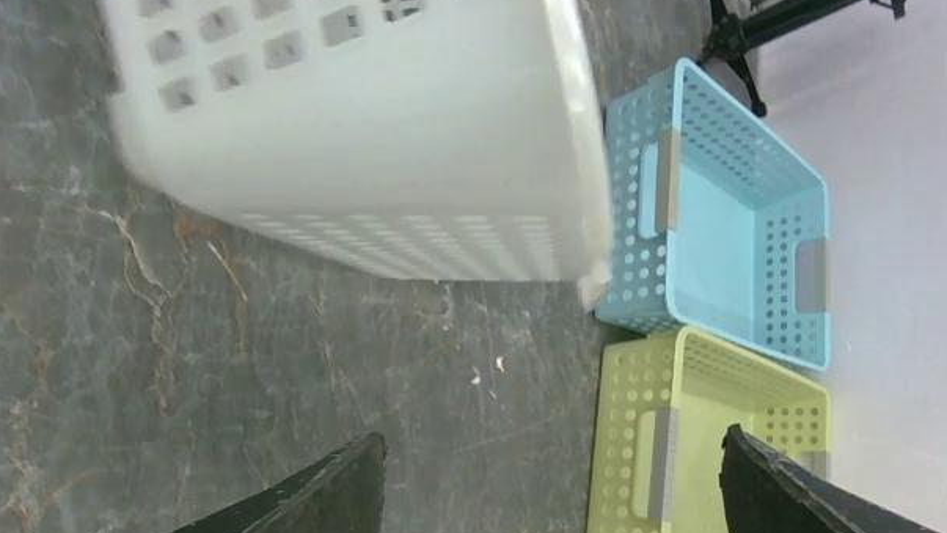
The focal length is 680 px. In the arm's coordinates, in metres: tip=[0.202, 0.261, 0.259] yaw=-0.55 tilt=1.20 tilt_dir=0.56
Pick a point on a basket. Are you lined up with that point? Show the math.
Basket: pixel (369, 131)
Where the gripper would land, going straight down: (153, 440)
Error right in the picture ≈ -0.040 m, ignoring height (the point only appears right of the landing spot because of the viewpoint)
Error up in the picture ≈ 0.063 m
Picture right, in the arm's axes = (cos(yaw), sin(yaw)) = (cos(-0.55), sin(-0.55)) = (0.853, -0.523)
Picture up, in the arm's axes = (-sin(yaw), cos(yaw)) = (0.523, 0.853)
Move = error right * picture right + error up * picture up = -0.040 * (0.853, -0.523) + 0.063 * (0.523, 0.853) = (-0.001, 0.075) m
Target = tip + move = (0.202, 0.261) + (-0.001, 0.075) = (0.201, 0.336) m
Length of the move = sqrt((-0.001)^2 + 0.075^2) = 0.075 m
Lined up (within 0.02 m)? 0.075 >= 0.02, so no
